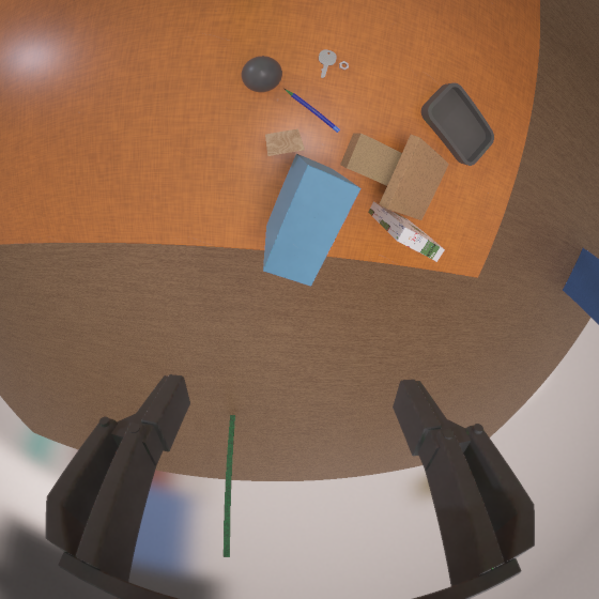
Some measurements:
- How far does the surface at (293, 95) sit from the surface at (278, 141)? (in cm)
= 7.8
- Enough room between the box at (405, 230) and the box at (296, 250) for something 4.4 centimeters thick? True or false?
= True
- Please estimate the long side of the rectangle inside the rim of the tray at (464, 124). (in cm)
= 12.2
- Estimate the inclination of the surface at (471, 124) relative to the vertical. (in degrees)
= 89
